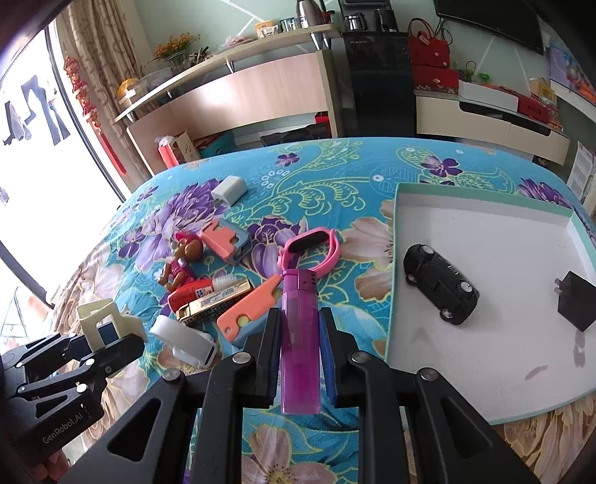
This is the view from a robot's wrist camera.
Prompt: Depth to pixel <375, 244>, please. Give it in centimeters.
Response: 21.6 cm

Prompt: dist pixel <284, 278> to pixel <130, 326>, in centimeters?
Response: 11.2 cm

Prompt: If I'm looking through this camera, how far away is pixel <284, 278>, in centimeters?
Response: 12.7 cm

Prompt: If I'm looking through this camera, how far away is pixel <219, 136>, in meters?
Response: 1.475 m

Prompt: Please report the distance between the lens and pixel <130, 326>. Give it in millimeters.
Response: 121 mm

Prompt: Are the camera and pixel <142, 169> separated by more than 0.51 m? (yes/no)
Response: yes

